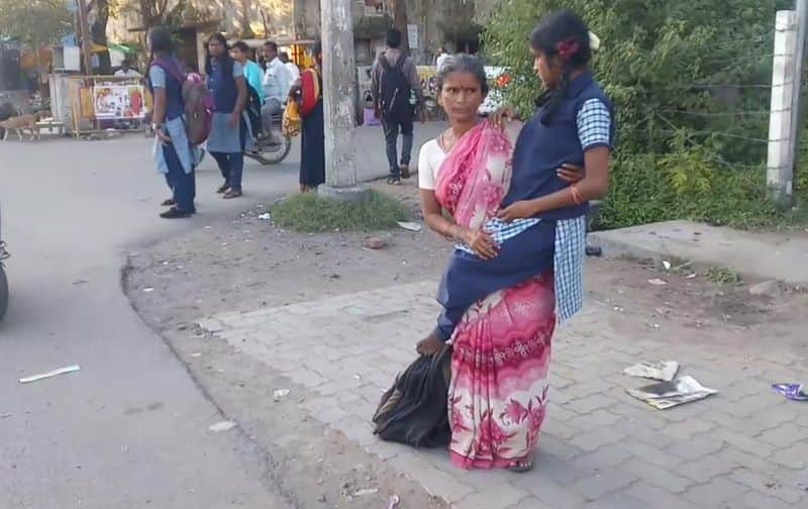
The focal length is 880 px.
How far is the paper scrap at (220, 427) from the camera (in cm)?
401.6
